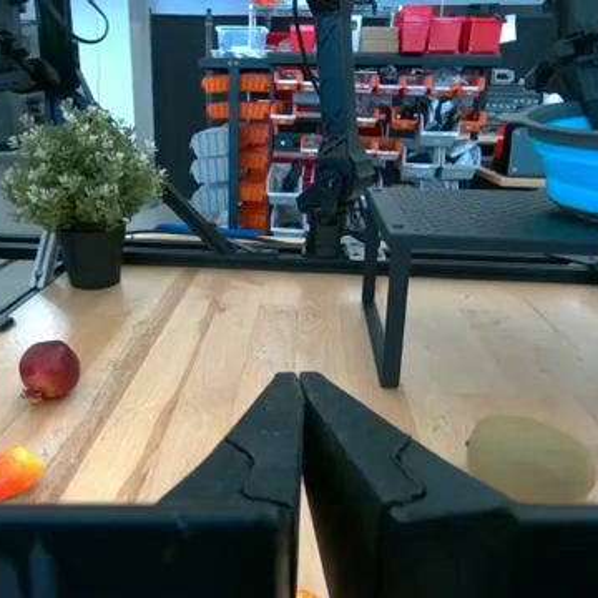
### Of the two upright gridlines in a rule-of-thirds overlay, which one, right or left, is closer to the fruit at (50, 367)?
Left

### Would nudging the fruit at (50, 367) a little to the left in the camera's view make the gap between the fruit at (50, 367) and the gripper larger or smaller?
Larger

